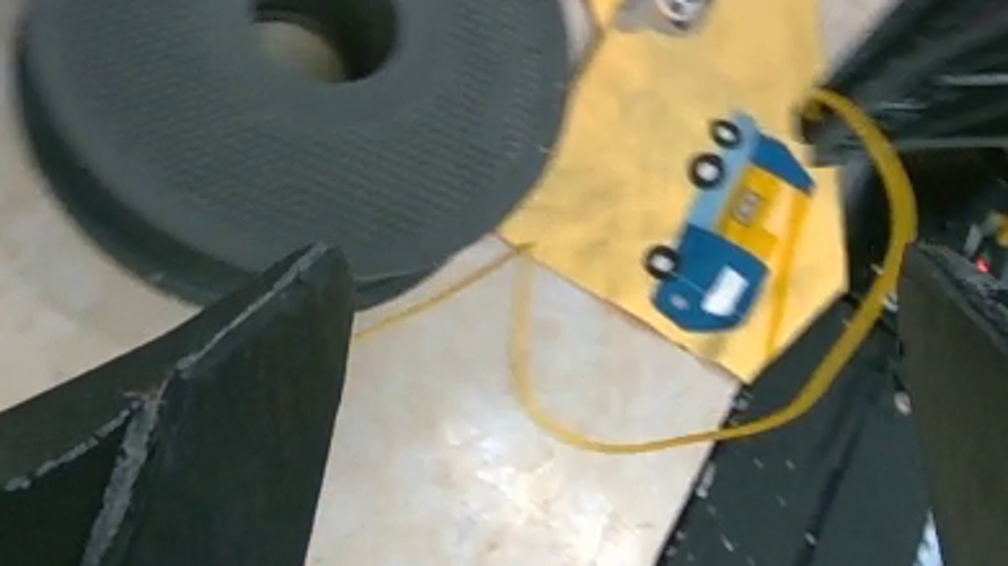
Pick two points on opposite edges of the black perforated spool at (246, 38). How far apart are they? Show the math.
True span ≈ 19.6 cm
Edges: (22, 35), (567, 43)
Span in pixels = √((567 − 22)² + (43 − 35)²) = 545 px
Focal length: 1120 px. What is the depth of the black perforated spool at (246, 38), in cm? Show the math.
Distance = focal length × true span ÷ span in pixels = 1120 × 19.6 ÷ 545 = 40.3 cm
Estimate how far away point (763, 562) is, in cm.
48.4
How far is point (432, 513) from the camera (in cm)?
42.5
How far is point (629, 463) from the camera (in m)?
0.474
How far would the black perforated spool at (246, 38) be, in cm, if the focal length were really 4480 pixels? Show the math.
Distance = focal length × true span ÷ span in pixels = 4480 × 19.6 ÷ 545 = 161.1 cm
